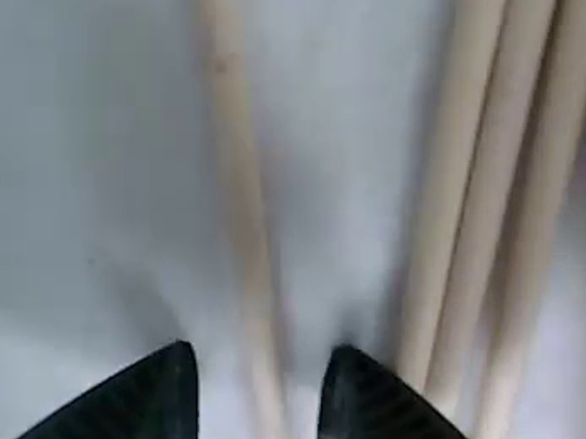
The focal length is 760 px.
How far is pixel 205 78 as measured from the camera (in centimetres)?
12.1

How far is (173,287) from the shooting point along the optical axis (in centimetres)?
13.3

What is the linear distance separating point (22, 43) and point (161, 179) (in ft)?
0.100

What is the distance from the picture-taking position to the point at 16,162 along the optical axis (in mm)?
123

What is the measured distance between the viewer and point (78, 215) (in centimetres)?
12.7

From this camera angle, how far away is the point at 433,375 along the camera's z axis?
0.139 m

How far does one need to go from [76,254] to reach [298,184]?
0.040 m

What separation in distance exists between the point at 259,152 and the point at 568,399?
73 millimetres

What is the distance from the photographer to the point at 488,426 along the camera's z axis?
0.142 m

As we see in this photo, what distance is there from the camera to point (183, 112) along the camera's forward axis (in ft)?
0.402

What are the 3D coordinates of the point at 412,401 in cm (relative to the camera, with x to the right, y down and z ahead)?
(1.8, 2.7, 11.4)

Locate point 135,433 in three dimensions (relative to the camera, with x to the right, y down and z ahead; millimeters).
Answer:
(-22, 30, 104)

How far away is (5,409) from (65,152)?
5.2 cm

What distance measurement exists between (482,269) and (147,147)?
59mm

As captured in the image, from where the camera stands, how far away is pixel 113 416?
0.108 meters

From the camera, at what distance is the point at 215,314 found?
0.136 metres

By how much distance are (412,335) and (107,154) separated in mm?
61

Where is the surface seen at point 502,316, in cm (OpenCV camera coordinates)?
(3.7, 1.7, 13.7)
